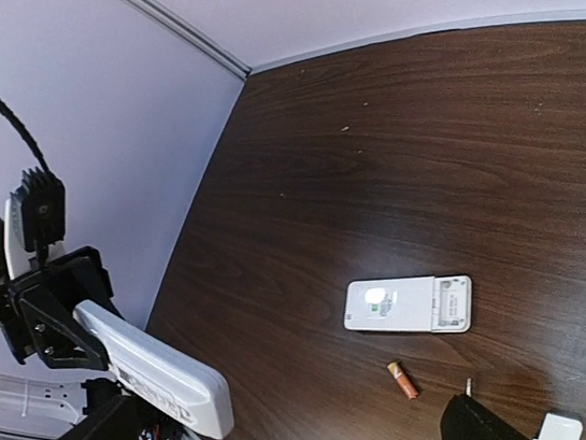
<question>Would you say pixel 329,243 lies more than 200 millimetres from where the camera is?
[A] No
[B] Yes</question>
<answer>B</answer>
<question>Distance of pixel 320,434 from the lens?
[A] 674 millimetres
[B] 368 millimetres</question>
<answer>B</answer>
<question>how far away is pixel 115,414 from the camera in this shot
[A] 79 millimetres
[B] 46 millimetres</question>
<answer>A</answer>
